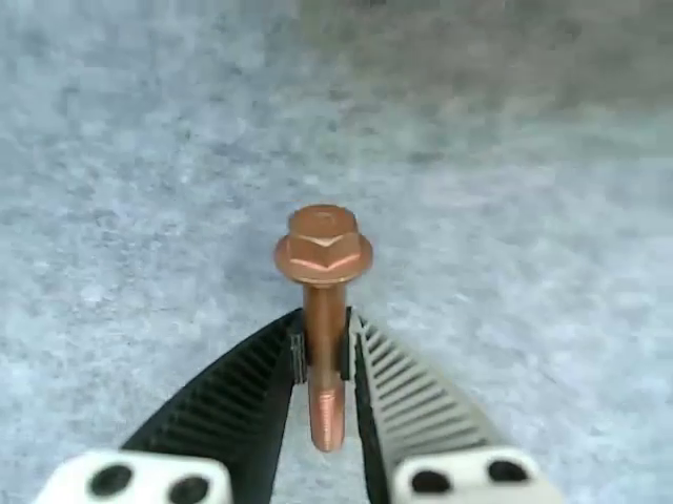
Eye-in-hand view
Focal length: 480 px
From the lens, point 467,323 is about 12.4 cm away.
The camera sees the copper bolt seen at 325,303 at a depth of 10.5 cm.
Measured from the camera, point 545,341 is 12.7 cm away.
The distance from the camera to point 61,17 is 9.0 cm.
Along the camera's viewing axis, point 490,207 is 10.8 cm out.
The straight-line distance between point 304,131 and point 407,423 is 6.0 cm.
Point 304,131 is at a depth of 9.9 cm.
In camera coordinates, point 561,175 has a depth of 10.3 cm.
